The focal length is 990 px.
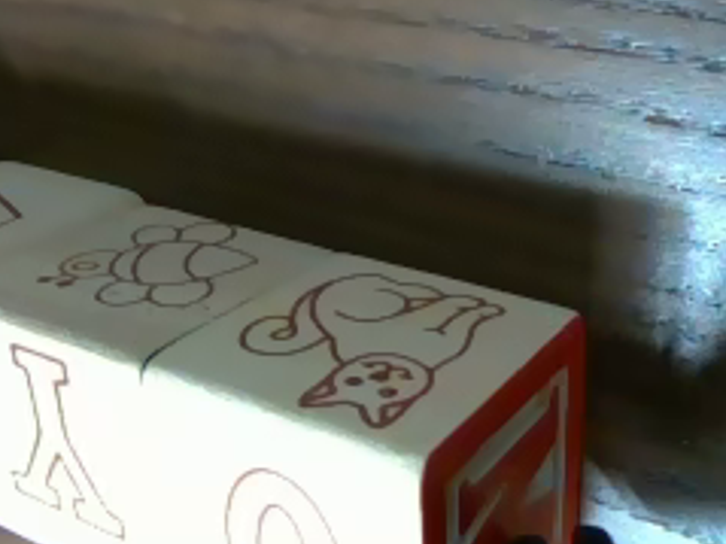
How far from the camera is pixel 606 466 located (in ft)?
0.33

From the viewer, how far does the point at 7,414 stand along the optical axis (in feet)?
0.35

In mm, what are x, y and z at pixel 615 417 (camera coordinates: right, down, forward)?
(26, 15, 98)

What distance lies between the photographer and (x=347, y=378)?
0.287 feet

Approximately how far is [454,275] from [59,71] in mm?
59

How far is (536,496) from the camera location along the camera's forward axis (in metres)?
0.09

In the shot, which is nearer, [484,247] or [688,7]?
[688,7]

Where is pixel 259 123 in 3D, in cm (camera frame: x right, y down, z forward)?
(-1.1, -1.7, 11.3)

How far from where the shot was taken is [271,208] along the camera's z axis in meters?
0.12

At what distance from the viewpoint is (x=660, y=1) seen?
0.08 meters

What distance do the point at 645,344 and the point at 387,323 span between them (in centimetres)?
2.5

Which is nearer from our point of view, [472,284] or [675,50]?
[675,50]

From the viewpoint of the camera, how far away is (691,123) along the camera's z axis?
82 mm

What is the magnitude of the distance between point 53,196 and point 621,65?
75 mm

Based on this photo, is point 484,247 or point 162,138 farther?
point 162,138

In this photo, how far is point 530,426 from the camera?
0.09m

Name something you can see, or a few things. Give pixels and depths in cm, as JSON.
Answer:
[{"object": "cat block", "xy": [372, 423], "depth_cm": 8.2}]

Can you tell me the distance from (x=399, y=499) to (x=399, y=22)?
4.6 centimetres
